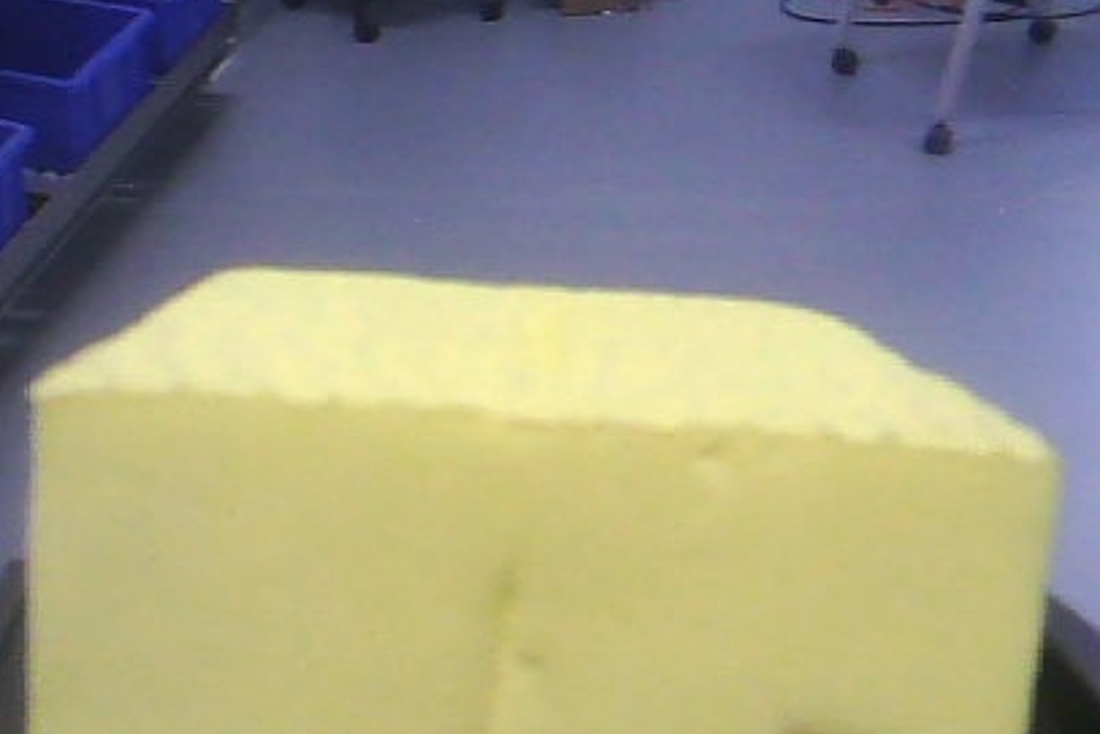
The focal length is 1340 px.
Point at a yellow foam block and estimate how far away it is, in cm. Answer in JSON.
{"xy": [529, 627], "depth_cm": 7.6}
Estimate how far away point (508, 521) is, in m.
0.07
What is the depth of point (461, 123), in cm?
288.0
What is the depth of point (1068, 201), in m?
2.42
